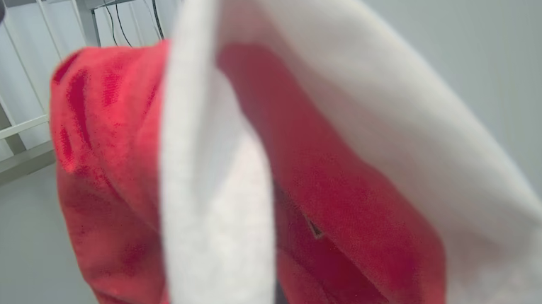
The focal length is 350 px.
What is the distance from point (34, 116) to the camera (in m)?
2.016

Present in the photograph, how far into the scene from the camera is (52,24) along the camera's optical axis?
201.6 cm

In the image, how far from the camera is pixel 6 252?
110.7cm

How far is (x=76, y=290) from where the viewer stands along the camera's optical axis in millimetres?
893

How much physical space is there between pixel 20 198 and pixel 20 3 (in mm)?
1158

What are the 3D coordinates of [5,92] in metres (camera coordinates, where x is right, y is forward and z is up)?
(-1.543, 1.890, 0.360)

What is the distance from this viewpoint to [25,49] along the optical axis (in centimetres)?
193.5

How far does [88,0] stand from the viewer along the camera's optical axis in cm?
121.3

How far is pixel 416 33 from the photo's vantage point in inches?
24.25

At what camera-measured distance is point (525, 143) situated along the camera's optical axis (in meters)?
0.591

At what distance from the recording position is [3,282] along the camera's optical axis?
0.978 m

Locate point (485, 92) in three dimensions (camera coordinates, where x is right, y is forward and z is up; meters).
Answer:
(0.328, 0.595, 0.088)

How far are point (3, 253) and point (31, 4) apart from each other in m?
1.523

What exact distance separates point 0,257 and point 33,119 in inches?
45.91

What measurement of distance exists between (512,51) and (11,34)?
2.282 meters

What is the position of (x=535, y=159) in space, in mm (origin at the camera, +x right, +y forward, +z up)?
(407, 590, -14)
